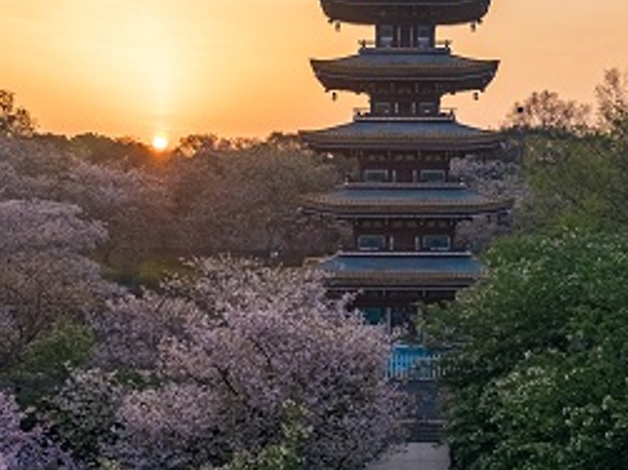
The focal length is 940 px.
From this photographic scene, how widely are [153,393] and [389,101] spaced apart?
18109 mm

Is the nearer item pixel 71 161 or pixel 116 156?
pixel 71 161

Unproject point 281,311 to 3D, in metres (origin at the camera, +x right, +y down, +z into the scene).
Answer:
(-0.69, 1.71, 21.58)

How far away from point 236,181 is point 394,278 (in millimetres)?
30036

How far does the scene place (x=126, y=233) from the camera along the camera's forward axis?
2348 inches

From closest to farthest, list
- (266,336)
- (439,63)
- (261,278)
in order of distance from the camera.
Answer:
(266,336) → (261,278) → (439,63)

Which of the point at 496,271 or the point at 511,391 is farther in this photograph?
the point at 496,271

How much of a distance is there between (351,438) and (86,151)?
51755 mm

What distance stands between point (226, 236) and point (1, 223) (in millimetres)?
27486

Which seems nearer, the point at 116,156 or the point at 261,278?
the point at 261,278

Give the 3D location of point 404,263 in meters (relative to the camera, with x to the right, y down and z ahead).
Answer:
(3.32, 1.03, 34.09)

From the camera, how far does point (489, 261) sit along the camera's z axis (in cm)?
2833

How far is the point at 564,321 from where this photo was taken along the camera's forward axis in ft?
64.7

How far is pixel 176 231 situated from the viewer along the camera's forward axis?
62.7 metres

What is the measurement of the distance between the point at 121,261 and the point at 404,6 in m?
29.3

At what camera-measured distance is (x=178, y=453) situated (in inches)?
791

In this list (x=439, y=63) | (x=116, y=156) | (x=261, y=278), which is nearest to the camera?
(x=261, y=278)

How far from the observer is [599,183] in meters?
31.6

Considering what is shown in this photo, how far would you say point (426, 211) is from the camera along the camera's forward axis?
33.3 meters

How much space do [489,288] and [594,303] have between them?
311cm

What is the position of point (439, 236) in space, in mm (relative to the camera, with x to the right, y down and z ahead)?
(4697, 30, 34684)

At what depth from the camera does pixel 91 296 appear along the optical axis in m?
32.1

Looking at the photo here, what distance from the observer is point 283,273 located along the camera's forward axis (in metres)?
30.3
